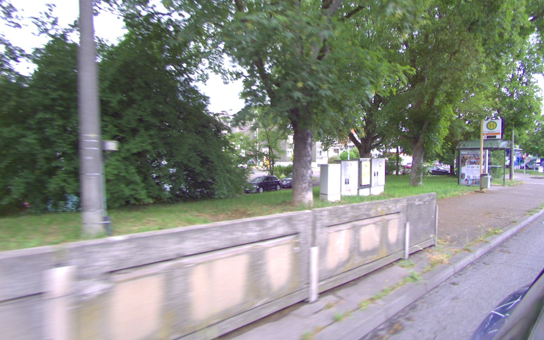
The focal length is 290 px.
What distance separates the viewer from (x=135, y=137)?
716 cm

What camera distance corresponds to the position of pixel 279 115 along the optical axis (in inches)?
242

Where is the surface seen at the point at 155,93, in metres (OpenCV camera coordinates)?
(-3.19, -2.00, 7.93)

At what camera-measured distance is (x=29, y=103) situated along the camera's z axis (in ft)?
21.2

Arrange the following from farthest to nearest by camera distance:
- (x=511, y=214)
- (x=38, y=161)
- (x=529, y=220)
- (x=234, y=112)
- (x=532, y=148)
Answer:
1. (x=532, y=148)
2. (x=511, y=214)
3. (x=529, y=220)
4. (x=38, y=161)
5. (x=234, y=112)

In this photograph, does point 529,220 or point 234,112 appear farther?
point 529,220

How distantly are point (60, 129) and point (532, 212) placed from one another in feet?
45.6

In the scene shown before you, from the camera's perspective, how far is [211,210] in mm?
7427

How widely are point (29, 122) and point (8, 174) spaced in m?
1.45

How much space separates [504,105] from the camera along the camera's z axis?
24.6m

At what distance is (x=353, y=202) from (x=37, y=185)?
26.5 ft

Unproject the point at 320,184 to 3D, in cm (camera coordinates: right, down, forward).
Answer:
(145, 41, 881)

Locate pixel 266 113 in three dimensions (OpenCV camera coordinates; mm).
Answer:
(-113, -1133, 6058)

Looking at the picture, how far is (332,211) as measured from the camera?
732 centimetres

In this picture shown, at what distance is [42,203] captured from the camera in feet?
23.3

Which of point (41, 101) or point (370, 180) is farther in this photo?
point (370, 180)

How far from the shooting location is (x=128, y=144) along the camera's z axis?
825cm

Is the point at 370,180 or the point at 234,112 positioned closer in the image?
the point at 234,112

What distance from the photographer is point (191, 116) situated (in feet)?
33.0

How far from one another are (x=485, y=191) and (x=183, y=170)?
47.9 feet

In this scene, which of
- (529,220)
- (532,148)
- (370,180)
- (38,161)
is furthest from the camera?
(532,148)

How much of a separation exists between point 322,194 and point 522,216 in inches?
214

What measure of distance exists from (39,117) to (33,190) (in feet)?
5.92
